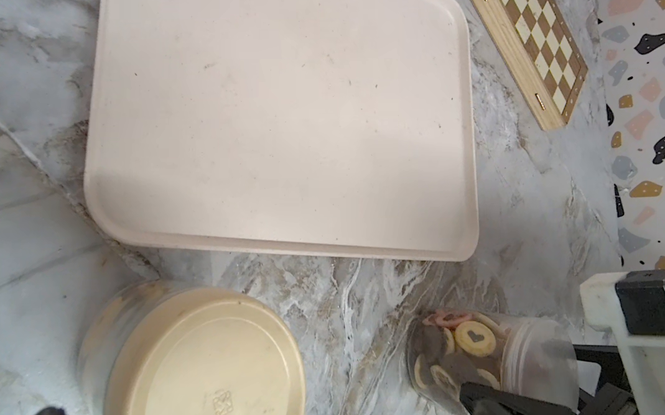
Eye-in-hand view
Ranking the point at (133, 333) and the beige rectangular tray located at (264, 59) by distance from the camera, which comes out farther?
beige rectangular tray located at (264, 59)

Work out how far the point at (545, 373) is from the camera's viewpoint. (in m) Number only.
0.334

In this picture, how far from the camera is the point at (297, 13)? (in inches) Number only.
13.2

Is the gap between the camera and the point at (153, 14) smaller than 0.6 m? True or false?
True.

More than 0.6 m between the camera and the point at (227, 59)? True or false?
False.

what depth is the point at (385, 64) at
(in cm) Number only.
40.1

